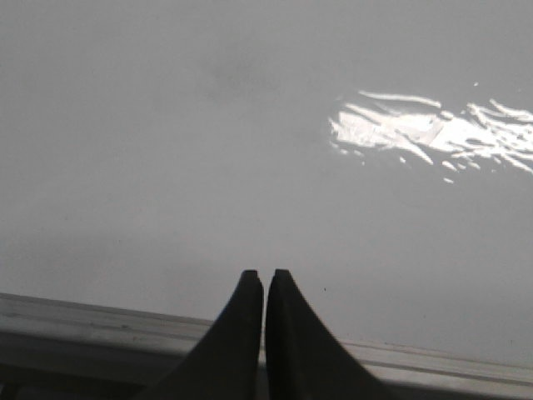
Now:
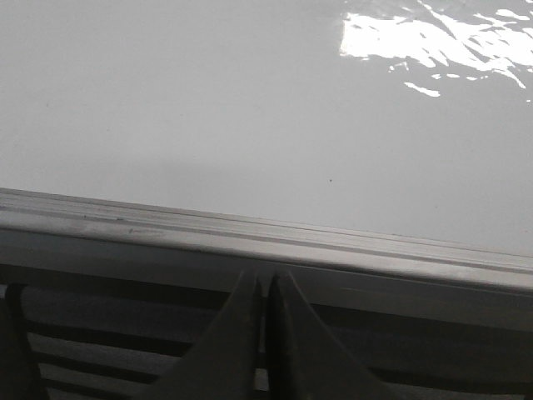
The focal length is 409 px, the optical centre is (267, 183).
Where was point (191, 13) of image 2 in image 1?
[200, 137]
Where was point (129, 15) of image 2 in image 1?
[146, 138]
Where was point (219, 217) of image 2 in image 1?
hidden
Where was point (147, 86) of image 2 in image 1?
[158, 200]
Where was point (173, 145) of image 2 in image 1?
[179, 254]
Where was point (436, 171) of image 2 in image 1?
[423, 281]
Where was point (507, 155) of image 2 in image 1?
[487, 267]
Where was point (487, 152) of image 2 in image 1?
[468, 264]
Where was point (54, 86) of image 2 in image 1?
[74, 200]
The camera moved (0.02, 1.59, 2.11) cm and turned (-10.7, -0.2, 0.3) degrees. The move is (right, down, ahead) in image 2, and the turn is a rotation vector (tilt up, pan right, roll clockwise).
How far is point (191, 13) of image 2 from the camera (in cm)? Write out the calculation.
Match in image 1: (200, 137)
Lens distortion: small
Corrected for the turn = (200, 137) rotated by (10.7, 0.2, -0.3) degrees = (198, 57)
Disparity in y = 57 - 13 = 44 px
Pixels from centre = 57 - 183 = -126 px
Depth = (focal length * move down - pixels from centre * move ahead) / disparity = (409 * 1.59 - (-126) * 2.11) / 44 = (650.31 - (-265.86)) / 44 = 916.17 / 44 = 20.8 cm
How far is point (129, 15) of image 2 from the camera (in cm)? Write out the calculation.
Match in image 1: (146, 138)
Lens distortion: small
Corrected for the turn = (146, 138) rotated by (10.7, 0.2, -0.3) degrees = (142, 59)
Disparity in y = 59 - 15 = 44 px
Pixels from centre = 59 - 183 = -124 px
Depth = (focal length * move down - pixels from centre * move ahead) / disparity = (409 * 1.59 - (-124) * 2.11) / 44 = (650.31 - (-261.64)) / 44 = 911.95 / 44 = 20.7 cm
